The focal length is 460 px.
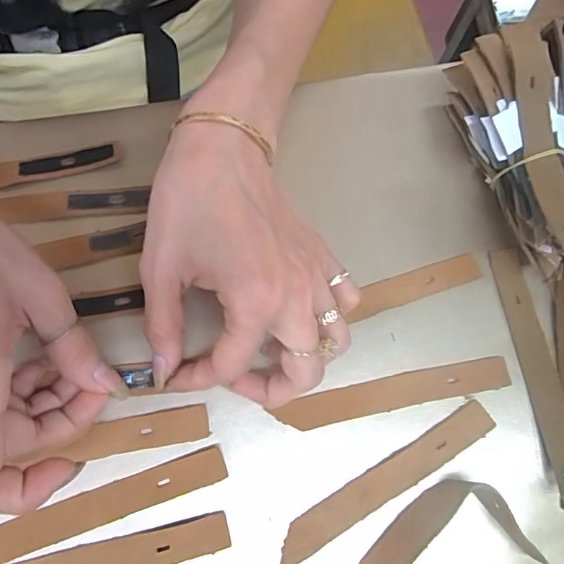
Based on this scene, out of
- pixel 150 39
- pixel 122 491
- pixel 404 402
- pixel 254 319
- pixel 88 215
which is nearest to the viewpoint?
pixel 254 319

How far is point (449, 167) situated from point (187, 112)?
0.165 meters

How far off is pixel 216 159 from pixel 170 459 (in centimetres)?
14.5

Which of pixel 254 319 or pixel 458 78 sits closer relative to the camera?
pixel 254 319

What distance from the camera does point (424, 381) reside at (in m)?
0.243

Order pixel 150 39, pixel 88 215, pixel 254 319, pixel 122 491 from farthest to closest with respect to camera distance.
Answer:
pixel 150 39
pixel 88 215
pixel 122 491
pixel 254 319

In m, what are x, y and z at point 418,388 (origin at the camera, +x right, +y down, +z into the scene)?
(0.071, 0.056, 0.241)

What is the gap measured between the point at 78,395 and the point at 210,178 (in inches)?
4.66

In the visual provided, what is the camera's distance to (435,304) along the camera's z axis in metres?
0.259

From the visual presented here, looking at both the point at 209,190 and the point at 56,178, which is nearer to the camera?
the point at 209,190

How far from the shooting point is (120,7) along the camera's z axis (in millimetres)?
303

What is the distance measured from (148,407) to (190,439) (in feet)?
0.089

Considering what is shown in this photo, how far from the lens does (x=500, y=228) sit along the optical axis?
0.274 m

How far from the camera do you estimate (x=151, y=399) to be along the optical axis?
0.760 ft

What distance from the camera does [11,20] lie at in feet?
0.942

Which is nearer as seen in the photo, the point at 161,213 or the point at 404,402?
the point at 161,213

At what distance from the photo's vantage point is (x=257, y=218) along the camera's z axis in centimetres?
19.8

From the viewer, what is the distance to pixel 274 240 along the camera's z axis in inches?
7.80

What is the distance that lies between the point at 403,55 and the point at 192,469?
4.051ft

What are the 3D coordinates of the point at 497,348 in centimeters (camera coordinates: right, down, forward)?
(11.6, 3.7, 25.2)

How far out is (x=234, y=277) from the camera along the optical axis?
0.605 feet

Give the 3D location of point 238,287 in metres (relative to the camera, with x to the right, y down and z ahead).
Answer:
(-0.018, 0.002, 0.184)

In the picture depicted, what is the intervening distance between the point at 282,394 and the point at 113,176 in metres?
0.168
